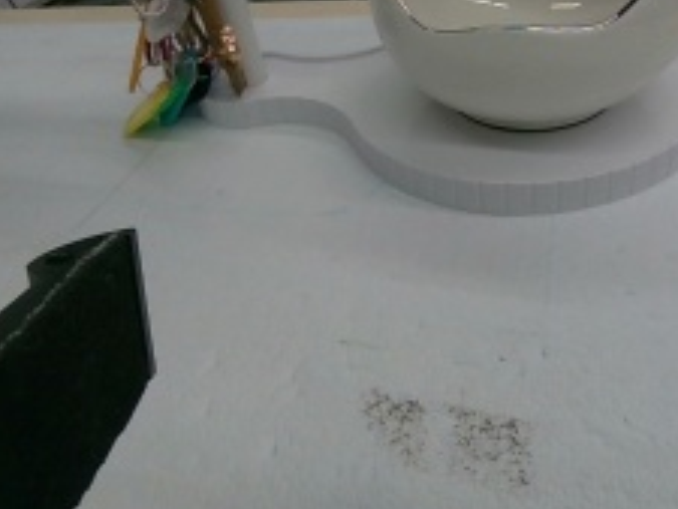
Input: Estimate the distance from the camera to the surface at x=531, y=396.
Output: 19.4 centimeters
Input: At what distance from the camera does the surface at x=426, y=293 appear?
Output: 23.2 centimeters
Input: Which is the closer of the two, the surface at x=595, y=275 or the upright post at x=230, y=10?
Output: the surface at x=595, y=275
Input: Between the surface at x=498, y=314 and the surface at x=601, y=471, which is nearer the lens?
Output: the surface at x=601, y=471
